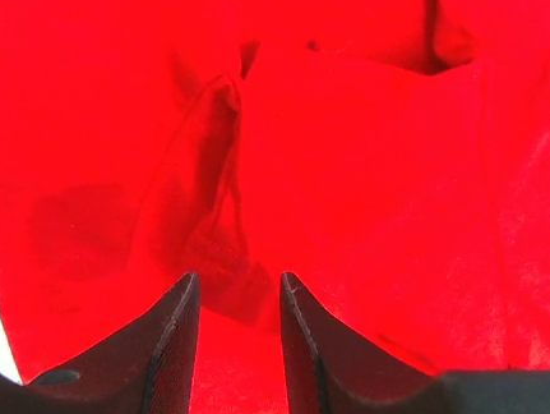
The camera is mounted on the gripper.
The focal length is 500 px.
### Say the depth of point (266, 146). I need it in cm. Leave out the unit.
15.4

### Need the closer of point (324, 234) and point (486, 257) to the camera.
point (324, 234)

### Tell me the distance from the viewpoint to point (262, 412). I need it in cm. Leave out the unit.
20.8

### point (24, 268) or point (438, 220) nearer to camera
point (24, 268)

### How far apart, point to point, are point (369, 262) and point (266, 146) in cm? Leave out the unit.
6.4

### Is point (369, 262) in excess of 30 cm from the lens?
No.

